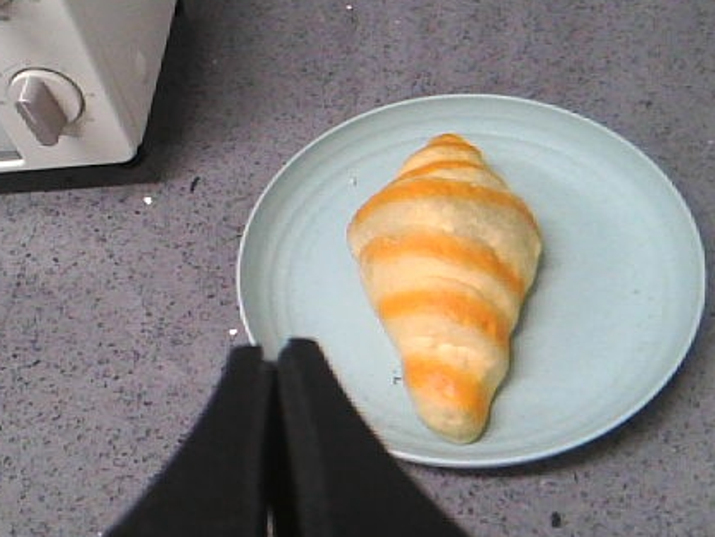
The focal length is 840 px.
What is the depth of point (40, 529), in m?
0.35
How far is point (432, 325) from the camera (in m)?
0.34
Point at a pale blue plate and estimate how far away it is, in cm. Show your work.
Pixel: (604, 337)
Opposite edges: (312, 144), (646, 402)
Size in the image = √((646 − 312)² + (402 − 144)²) = 422 px
Physical size ≈ 19.7 cm
Depth = focal length × physical size ÷ size in the image = 840 × 19.7 ÷ 422 = 39.2 cm
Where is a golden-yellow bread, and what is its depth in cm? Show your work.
Pixel: (443, 242)
Opposite edges: (381, 319), (540, 251)
Size in the image = √((540 − 381)² + (319 − 251)²) = 173 px
Physical size ≈ 7.6 cm
Depth = focal length × physical size ÷ size in the image = 840 × 7.6 ÷ 173 = 36.9 cm
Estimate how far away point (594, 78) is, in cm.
46.5
